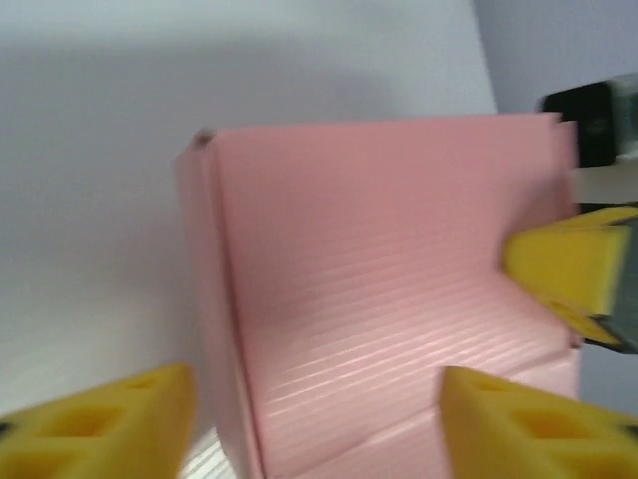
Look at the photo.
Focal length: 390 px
[INFO] larger camera distance the spot at (214,90) or the spot at (314,250): spot at (214,90)
[INFO] the spot at (17,181) depth from viewpoint (inches): 5
[INFO] more distant: the spot at (276,27) or the spot at (50,201): spot at (276,27)
[INFO] the spot at (163,244) camera range (inches): 6
